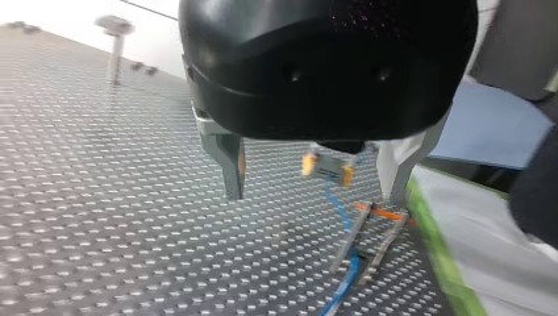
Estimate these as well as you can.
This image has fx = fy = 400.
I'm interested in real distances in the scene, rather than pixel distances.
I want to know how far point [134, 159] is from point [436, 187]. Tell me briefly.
As the crow flies, point [134, 159] to point [436, 187] is 23.1 in.
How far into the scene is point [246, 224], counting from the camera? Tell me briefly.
In camera coordinates, point [246, 224] has a depth of 18.8 in.
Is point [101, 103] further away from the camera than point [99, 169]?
yes
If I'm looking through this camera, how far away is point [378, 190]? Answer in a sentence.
The estimated depth of point [378, 190] from the camera is 27.5 in.
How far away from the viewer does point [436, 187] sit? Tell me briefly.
The camera sees point [436, 187] at a depth of 32.1 in.
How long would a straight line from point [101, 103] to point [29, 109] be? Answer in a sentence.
Taking depth into account, point [101, 103] and point [29, 109] are 4.3 in apart.
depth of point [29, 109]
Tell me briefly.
Looking through the camera, point [29, 109] is about 21.0 in away.
